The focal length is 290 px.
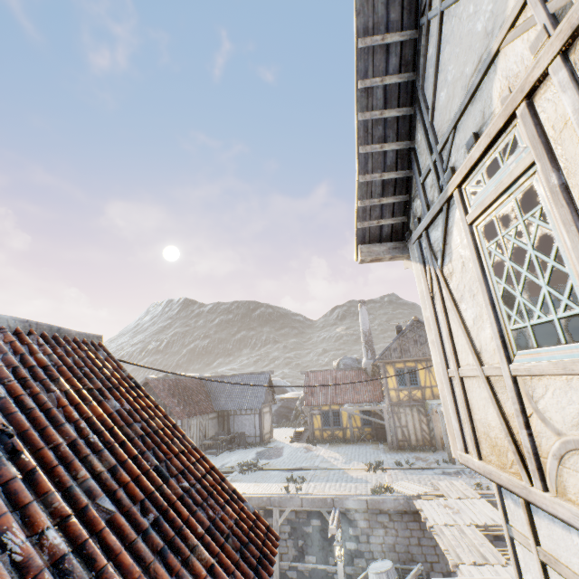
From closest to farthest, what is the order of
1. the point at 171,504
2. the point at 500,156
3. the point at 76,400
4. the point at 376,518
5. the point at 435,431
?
the point at 500,156, the point at 171,504, the point at 76,400, the point at 376,518, the point at 435,431

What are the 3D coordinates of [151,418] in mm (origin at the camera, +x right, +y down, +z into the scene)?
(-2022, 1889, 4242)

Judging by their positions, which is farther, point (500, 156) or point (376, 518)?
point (376, 518)

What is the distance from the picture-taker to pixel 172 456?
12.3 ft

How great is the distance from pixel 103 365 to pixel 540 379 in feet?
17.6

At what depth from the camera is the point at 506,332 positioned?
99.3 inches

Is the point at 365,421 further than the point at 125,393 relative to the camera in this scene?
Yes

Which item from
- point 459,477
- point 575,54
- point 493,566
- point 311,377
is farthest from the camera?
point 311,377

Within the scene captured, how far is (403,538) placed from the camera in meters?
11.8

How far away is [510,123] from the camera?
7.43ft

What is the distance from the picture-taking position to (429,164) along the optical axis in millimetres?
3836

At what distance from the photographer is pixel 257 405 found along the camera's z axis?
2520 cm

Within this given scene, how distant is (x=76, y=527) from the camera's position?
212 centimetres

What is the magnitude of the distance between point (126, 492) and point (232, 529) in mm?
1441

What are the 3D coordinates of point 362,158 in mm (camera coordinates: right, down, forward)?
(1109, -1991, 4410)

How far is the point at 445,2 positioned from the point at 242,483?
1890 cm

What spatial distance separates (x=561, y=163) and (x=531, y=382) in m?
1.61

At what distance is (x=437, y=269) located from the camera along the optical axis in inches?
143

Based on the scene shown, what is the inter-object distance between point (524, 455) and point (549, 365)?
94cm

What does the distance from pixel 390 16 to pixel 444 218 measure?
2.80 metres

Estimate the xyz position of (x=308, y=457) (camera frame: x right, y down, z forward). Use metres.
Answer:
(1.33, 11.46, 19.77)

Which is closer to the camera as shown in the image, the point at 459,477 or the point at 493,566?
the point at 493,566

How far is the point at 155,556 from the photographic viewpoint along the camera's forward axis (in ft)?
8.06
